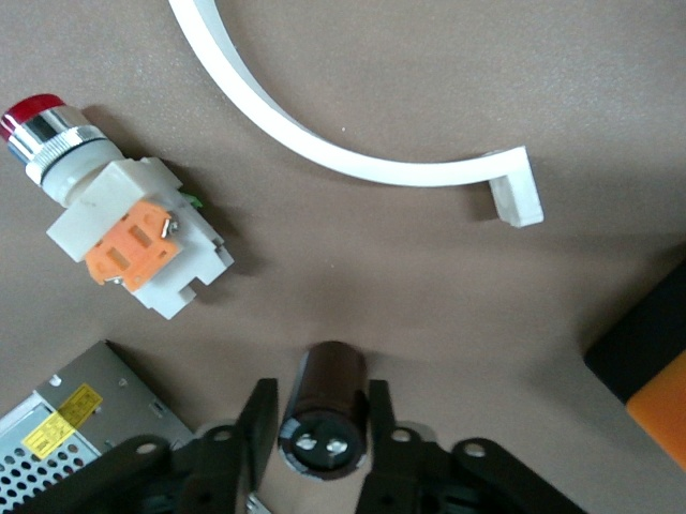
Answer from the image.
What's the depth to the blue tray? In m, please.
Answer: The camera can't see the blue tray from here.
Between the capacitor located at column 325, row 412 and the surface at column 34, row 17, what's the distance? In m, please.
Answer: 0.169 m.
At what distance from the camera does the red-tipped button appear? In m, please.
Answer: 0.135 m.
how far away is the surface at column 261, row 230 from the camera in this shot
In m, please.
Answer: 0.163 m.
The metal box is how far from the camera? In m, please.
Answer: 0.146 m.
